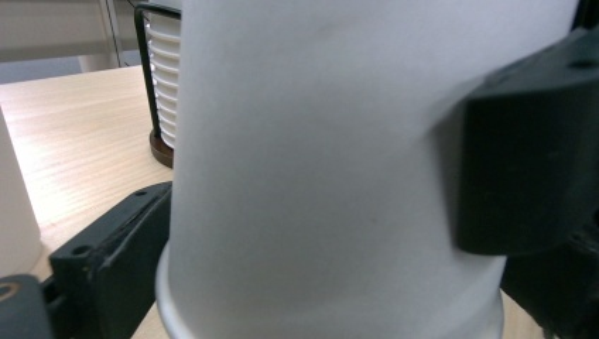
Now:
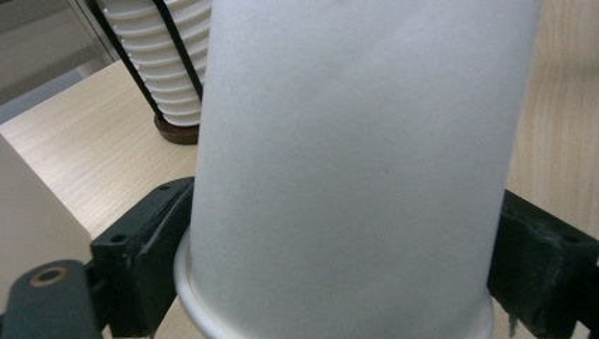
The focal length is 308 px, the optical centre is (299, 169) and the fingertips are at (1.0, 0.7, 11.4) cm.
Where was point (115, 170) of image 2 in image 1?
[91, 171]
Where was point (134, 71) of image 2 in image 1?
[151, 85]
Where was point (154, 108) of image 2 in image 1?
[155, 124]
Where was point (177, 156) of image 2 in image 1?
[161, 176]
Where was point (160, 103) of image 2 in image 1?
[162, 122]
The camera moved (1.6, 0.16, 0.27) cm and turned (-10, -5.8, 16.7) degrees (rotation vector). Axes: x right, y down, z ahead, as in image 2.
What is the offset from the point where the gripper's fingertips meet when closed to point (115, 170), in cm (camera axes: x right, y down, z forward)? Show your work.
In image 1: (91, 171)
Lens distortion: small
Without the rotation = (91, 171) rotated by (10, 5.8, -16.7) degrees = (135, 171)
Parallax in x = 135 − 115 = 20 px
Pixels from centre = 135 − 299 = -164 px
Depth = (focal length × move right − pixels from centre × move ahead) / parallax = (308 × 1.6 − (-164) × 0.27) / 20 = (492.8 − (-44.28)) / 20 = 537.08 / 20 = 26.9 cm
Right of the camera ≈ -16.3 cm
Down from the camera ≈ 0.0 cm
Offset = (right, down, depth) − fingertips = (-16.3, 0.0, 26.9) − (1.0, 0.7, 11.4) = (-17.3, -0.7, 15.5) cm
Would the fingertips close on that exact spot? no
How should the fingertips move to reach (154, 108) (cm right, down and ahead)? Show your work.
In image 1: (155, 124)
Lens distortion: small
Without the rotation = (155, 124) rotated by (10, 5.8, -16.7) degrees = (173, 110)
Parallax in x = 173 − 154 = 19 px
Pixels from centre = 173 − 299 = -126 px
Depth = (focal length × move right − pixels from centre × move ahead) / parallax = (308 × 1.6 − (-126) × 0.27) / 19 = (492.8 − (-34.02)) / 19 = 526.82 / 19 = 27.7 cm
Right of the camera = (x − centre x) × depth / focal length = (154 − 299) × 27.7 / 308 = -13.0 cm
Down from the camera = (y − centre y) × depth / focal length = (108 − 169) × 27.7 / 308 = -5.5 cm
Offset = (right, down, depth) − fingertips = (-13.0, -5.5, 27.7) − (1.0, 0.7, 11.4) = (-14.0, -6.2, 16.3) cm
Would the fingertips close on that exact spot? no
